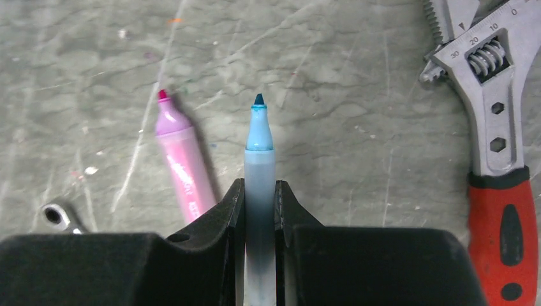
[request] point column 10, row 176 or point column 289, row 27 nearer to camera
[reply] point column 289, row 27
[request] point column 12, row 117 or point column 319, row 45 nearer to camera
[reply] point column 319, row 45
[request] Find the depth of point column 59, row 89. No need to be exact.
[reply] 176mm
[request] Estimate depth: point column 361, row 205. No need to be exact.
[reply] 179mm
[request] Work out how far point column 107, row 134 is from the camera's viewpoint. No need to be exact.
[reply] 182mm
